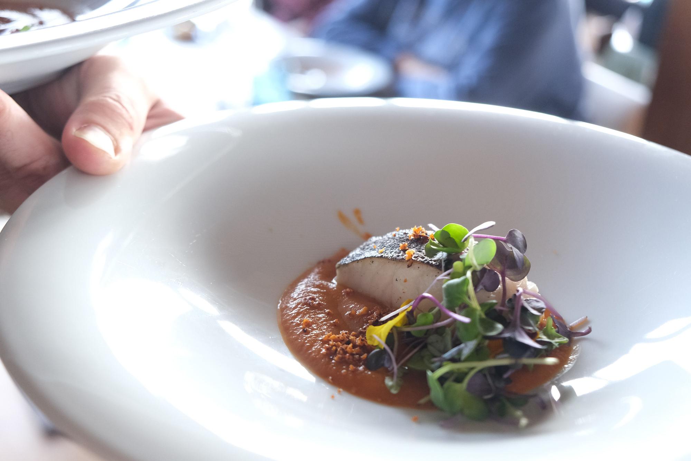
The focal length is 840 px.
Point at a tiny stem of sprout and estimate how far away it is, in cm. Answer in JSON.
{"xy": [491, 363], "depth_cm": 24.9}
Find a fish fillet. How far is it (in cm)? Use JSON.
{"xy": [402, 271], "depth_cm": 30.2}
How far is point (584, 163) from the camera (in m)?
0.316
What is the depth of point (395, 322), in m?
0.273
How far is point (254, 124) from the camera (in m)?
0.324
